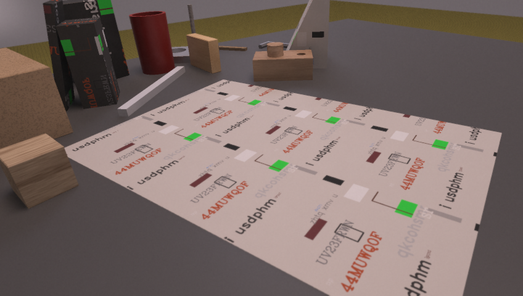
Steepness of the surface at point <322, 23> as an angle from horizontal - 90 deg
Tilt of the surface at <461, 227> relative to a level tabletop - 0 deg
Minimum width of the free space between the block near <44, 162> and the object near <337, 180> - 0.5 inches
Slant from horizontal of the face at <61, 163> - 90 deg
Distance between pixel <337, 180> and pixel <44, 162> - 7.5 inches
